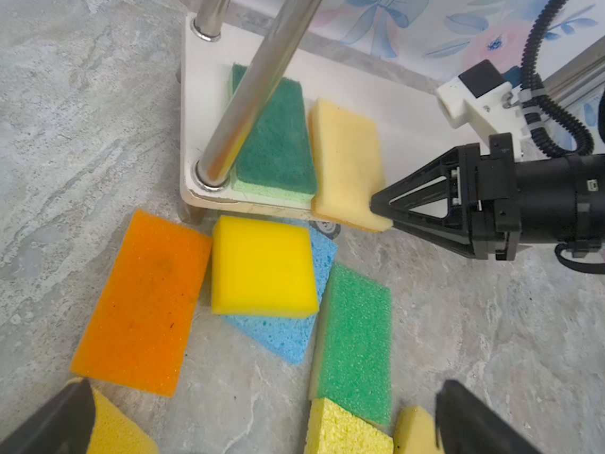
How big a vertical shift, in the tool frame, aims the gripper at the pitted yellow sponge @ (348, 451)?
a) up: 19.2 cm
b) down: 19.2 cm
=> b) down: 19.2 cm
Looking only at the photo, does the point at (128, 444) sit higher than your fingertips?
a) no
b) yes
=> a) no
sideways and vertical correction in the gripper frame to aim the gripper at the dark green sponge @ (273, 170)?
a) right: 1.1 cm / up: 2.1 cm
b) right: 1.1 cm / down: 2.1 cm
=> b) right: 1.1 cm / down: 2.1 cm
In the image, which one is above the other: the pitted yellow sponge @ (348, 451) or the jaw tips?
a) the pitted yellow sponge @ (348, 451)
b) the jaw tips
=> b) the jaw tips
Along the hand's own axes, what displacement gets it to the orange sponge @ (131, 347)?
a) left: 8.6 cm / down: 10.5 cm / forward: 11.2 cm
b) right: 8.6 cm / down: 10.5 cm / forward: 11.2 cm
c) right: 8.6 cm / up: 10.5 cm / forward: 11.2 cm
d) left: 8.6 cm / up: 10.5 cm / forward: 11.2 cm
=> a) left: 8.6 cm / down: 10.5 cm / forward: 11.2 cm
